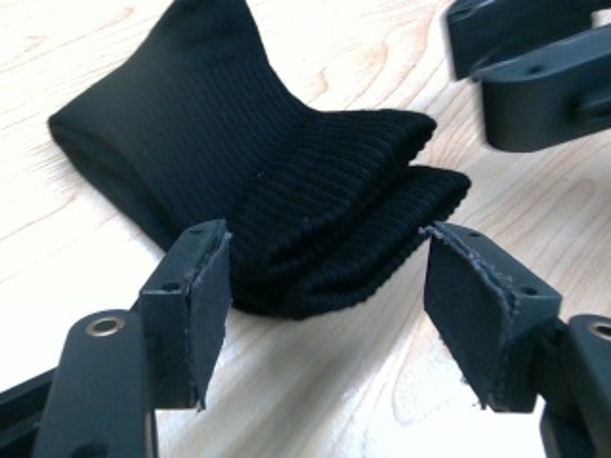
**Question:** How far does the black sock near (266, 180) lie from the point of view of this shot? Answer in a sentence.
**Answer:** In camera coordinates, the black sock near (266, 180) has a depth of 129 mm.

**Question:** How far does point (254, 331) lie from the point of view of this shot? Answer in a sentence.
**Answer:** In camera coordinates, point (254, 331) has a depth of 131 mm.

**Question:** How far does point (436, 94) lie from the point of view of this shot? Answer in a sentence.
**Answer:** In camera coordinates, point (436, 94) has a depth of 219 mm.

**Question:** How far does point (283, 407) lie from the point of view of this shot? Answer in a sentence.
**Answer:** In camera coordinates, point (283, 407) has a depth of 120 mm.

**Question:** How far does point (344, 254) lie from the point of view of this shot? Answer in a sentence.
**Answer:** In camera coordinates, point (344, 254) has a depth of 112 mm.

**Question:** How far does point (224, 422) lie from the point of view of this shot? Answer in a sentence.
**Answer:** In camera coordinates, point (224, 422) has a depth of 114 mm.

